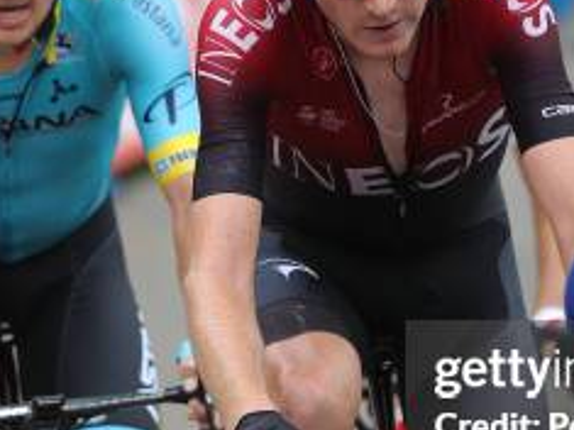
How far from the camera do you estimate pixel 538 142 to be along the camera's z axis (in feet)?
37.2

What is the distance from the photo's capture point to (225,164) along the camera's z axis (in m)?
11.1

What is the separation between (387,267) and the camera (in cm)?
1221

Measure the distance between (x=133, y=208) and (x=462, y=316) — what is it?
17162 mm

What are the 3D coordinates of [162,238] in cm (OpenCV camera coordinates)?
(-59, 11, 2811)

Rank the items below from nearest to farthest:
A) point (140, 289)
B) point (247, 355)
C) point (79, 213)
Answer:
point (247, 355) < point (79, 213) < point (140, 289)

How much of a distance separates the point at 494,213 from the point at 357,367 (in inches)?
41.2

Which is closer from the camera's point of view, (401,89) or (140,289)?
(401,89)

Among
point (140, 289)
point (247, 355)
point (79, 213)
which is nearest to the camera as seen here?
point (247, 355)

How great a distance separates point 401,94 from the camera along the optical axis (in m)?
11.5

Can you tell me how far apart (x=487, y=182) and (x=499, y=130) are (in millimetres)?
336

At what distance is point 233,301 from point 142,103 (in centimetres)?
178

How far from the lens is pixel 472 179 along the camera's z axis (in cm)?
1224

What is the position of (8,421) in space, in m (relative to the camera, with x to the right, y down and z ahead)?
(-0.54, 0.40, 11.56)

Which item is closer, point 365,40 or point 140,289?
point 365,40

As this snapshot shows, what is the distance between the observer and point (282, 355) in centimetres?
1160

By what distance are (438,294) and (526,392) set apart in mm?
491

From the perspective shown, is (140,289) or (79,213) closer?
(79,213)

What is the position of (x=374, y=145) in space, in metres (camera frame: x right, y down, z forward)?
(0.17, -0.14, 11.72)

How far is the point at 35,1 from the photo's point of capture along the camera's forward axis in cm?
1223

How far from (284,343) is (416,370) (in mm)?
573

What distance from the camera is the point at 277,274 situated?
12.2m

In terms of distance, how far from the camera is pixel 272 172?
12.4 m
